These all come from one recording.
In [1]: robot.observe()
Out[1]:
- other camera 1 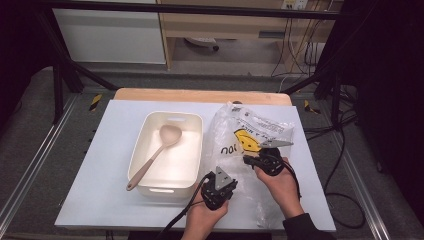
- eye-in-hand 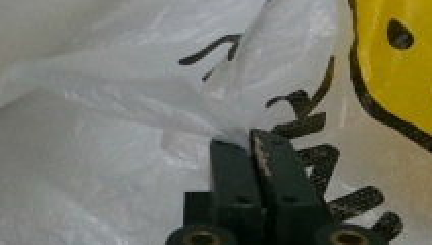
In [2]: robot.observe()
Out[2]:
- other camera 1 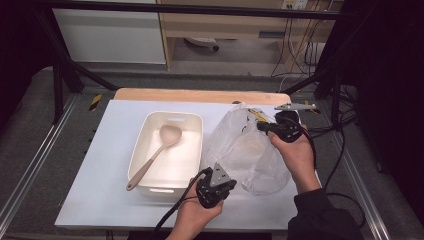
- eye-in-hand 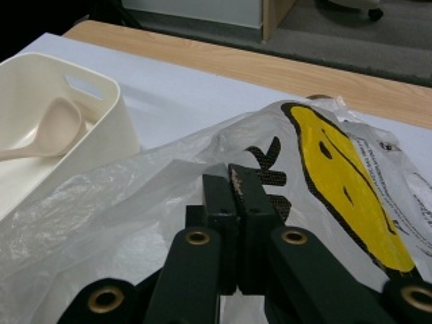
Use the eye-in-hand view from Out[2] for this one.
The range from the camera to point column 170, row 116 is 38.5 cm.
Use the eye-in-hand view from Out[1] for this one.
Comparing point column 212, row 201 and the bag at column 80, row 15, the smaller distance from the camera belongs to point column 212, row 201.
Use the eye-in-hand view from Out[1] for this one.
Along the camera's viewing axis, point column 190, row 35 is 20.5 cm out.
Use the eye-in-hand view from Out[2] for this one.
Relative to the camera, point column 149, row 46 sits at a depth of 52.9 cm.
